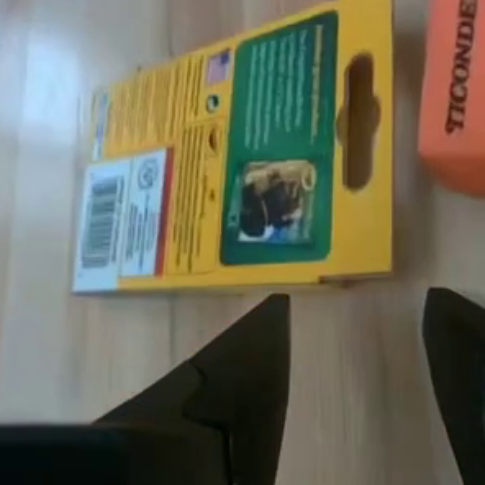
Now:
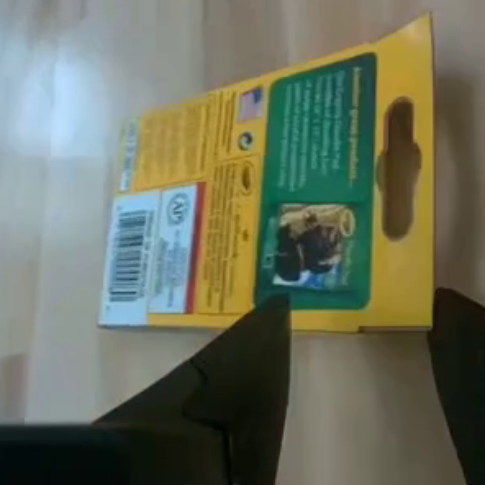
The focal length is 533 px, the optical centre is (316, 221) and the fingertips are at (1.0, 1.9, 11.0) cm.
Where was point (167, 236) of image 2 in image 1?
[138, 201]
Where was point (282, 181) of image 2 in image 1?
[247, 140]
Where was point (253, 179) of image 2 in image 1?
[219, 140]
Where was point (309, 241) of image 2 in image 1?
[273, 197]
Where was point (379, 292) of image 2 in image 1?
[338, 243]
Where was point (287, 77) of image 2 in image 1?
[253, 39]
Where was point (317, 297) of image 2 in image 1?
[280, 251]
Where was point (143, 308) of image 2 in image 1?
[114, 273]
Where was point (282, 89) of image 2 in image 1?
[248, 50]
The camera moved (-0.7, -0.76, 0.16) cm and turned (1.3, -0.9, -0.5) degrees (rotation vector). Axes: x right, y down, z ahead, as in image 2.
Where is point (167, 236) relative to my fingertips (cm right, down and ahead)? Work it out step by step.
Match in image 1: (138, 201)
Lens distortion: small
With the camera's turn undone = (138, 201) rotated by (-1.3, 0.9, 0.5) degrees = (147, 212)
Parallax in y = 212 - 236 = -24 px
Pixels from centre = 212 - 221 = -9 px
Depth = (focal length · move down - pixels from centre · move ahead) / parallax = (533 · (-0.76) - (-9) · 0.16) / (-24) = (-405.08 - (-1.44)) / (-24) = -403.64 / (-24) = 16.8 cm
Right of the camera = (x - centre x) · depth / focal length = (167 - 316) · 16.8 / 533 = -4.7 cm
Down from the camera = (y - centre y) · depth / focal length = (236 - 221) · 16.8 / 533 = 0.5 cm
From the fingertips = (right, down, depth) - fingertips = (-4.7, 0.5, 16.8) - (1.0, 1.9, 11.0) = (-5.7, -1.4, 5.8) cm
Between the fingers? no
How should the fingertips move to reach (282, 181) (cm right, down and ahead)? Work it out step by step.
Match in image 1: (247, 140)
Lens distortion: small
With the camera's turn undone = (247, 140) rotated by (-1.3, 0.9, 0.5) degrees = (256, 152)
Parallax in y = 152 - 181 = -29 px
Pixels from centre = 152 - 221 = -69 px
Depth = (focal length · move down - pixels from centre · move ahead) / parallax = (533 · (-0.76) - (-69) · 0.16) / (-29) = (-405.08 - (-11.04)) / (-29) = -394.04 / (-29) = 13.6 cm
Right of the camera = (x - centre x) · depth / focal length = (282 - 316) · 13.6 / 533 = -0.9 cm
Down from the camera = (y - centre y) · depth / focal length = (181 - 221) · 13.6 / 533 = -1.0 cm
From the fingertips = (right, down, depth) - fingertips = (-0.9, -1.0, 13.6) - (1.0, 1.9, 11.0) = (-1.9, -2.9, 2.6) cm
Between the fingers? no
